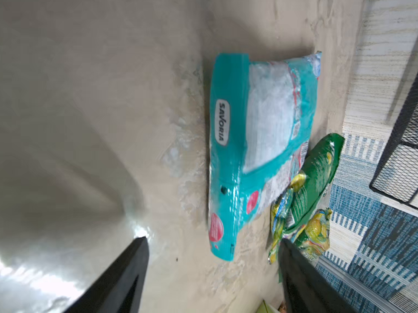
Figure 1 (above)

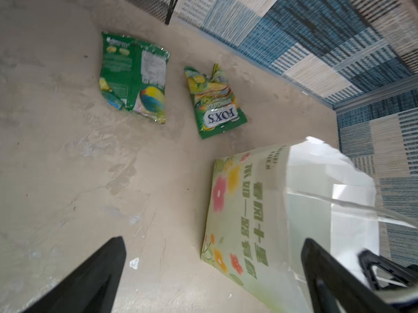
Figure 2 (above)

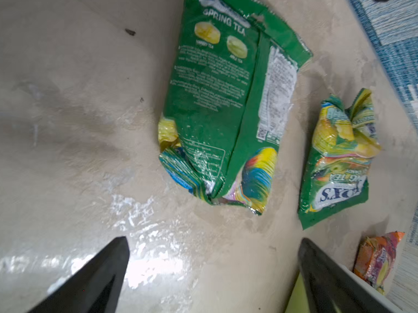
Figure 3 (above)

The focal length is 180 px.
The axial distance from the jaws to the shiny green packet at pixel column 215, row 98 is 6.6 centimeters.
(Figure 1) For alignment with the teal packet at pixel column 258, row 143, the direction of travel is right.
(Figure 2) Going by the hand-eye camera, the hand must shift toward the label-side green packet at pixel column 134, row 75 up.
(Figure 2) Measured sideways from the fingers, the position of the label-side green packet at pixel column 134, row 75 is 15.0 centimeters to the left.
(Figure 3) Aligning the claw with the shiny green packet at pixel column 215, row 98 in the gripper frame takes 0.4 centimeters to the right and 5.7 centimeters up.
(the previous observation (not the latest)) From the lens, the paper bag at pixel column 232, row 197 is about 28.0 centimeters away.
